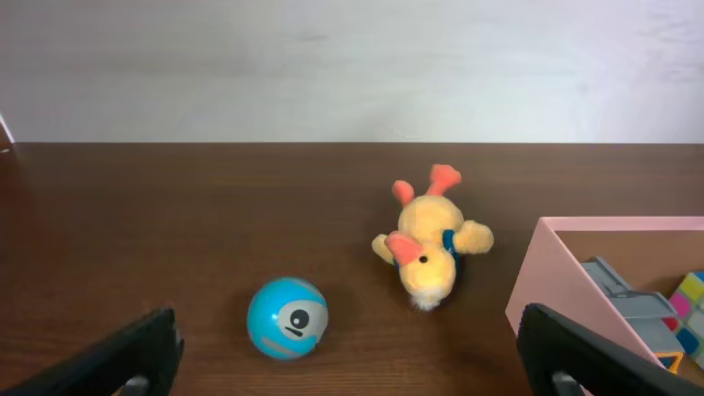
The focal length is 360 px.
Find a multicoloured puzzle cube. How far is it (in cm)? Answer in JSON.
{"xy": [685, 326], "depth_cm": 28.0}
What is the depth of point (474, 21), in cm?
53.4
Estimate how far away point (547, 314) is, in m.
0.084
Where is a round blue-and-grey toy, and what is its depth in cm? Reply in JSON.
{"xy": [287, 315], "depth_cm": 24.2}
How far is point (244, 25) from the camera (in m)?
0.530
